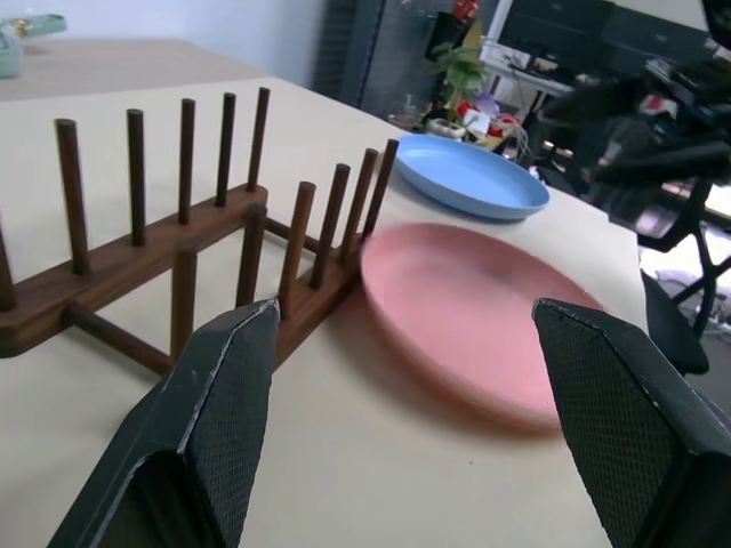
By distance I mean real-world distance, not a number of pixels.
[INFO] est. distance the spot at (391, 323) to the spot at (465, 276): 12.9 centimetres
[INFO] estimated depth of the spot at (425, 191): 48.4 centimetres
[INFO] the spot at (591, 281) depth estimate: 42.7 centimetres
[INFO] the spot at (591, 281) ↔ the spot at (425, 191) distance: 18.7 centimetres
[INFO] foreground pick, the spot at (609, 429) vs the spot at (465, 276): the spot at (609, 429)
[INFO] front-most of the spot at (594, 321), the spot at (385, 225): the spot at (594, 321)
